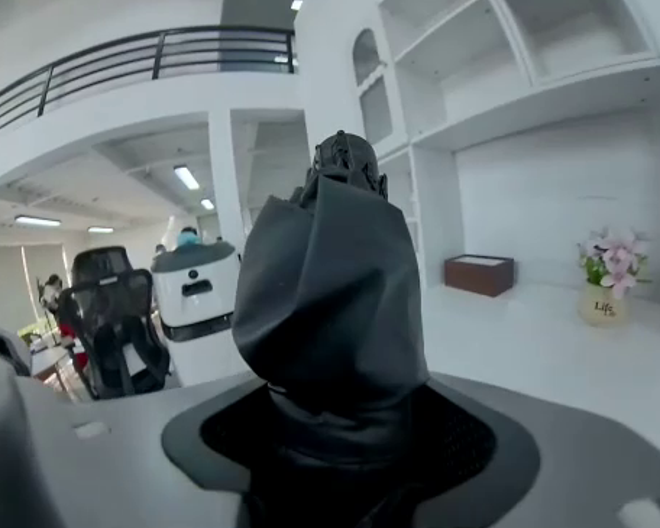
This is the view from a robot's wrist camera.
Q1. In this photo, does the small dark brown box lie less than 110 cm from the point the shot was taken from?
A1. yes

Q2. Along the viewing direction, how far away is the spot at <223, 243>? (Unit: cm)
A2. 127.4

